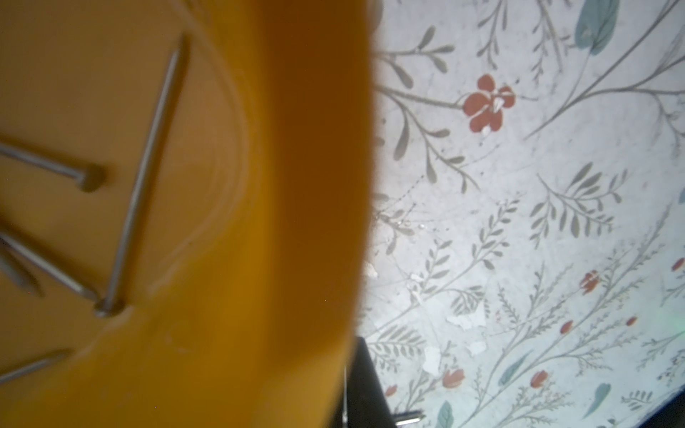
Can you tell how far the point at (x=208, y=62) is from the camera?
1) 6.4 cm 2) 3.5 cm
1)
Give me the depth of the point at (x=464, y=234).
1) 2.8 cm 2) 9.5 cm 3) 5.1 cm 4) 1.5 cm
2)
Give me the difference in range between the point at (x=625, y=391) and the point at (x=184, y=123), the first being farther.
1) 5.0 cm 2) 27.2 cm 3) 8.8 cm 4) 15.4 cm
3)
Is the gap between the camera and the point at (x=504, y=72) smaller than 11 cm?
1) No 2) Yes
2)
